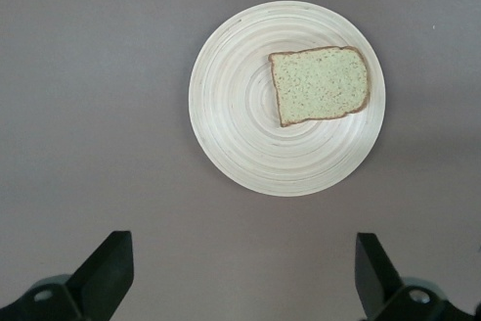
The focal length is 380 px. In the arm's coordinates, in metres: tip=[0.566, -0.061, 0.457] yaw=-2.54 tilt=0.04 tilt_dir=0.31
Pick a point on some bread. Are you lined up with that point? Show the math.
Bread: pixel (322, 82)
Spot straight below the gripper: (273, 128)
Gap right in the picture ~ 0.077 m
Gap up in the picture ~ 0.073 m
Picture right, in the arm's axes = (cos(yaw), sin(yaw)) = (cos(-2.54), sin(-2.54)) = (-0.824, -0.566)
Picture up, in the arm's axes = (-sin(yaw), cos(yaw)) = (0.566, -0.824)
Move = gap right * picture right + gap up * picture up = 0.077 * (-0.824, -0.566) + 0.073 * (0.566, -0.824) = (-0.022, -0.104) m
Goal = tip + move = (0.566, -0.061) + (-0.022, -0.104) = (0.544, -0.165) m
Length of the move = sqrt((-0.022)**2 + (-0.104)**2) = 0.106 m
Lined up (within 0.02 m)? 0.106 >= 0.02, so no
